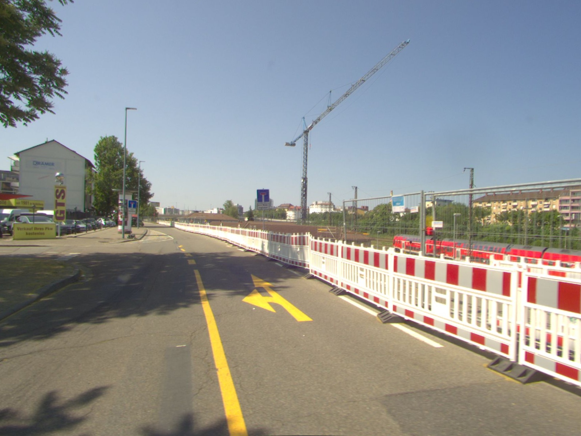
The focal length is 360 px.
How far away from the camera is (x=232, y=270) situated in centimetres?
1106

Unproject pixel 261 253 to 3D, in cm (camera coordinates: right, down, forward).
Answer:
(-123, 147, 1559)

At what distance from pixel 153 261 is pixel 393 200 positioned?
982cm

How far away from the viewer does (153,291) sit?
792 cm

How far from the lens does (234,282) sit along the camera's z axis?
902 cm

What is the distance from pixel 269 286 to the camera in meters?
8.54

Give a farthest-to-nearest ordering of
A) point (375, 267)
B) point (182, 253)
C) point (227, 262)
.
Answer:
point (182, 253) > point (227, 262) > point (375, 267)

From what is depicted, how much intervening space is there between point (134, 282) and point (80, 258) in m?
6.20

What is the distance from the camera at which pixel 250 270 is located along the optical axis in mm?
10958

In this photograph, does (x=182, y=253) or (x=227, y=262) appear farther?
(x=182, y=253)

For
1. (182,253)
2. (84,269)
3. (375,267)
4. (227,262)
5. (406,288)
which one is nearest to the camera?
(375,267)

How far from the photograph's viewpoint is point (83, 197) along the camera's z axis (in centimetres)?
7032

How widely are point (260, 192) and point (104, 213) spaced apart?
71.0 m

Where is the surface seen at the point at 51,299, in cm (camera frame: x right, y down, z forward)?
(-468, 154, 713)

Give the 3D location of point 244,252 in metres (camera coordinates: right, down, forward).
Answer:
(-2.19, 1.62, 17.41)

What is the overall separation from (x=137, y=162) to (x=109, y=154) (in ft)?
19.1

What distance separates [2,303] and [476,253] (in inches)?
2634

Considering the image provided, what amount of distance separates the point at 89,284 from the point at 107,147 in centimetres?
7223

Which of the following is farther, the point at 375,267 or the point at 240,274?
the point at 240,274

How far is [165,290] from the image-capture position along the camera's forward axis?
800 cm

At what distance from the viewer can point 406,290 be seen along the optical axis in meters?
8.14

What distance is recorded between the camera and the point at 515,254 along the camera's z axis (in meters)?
52.0

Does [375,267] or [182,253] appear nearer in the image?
[375,267]
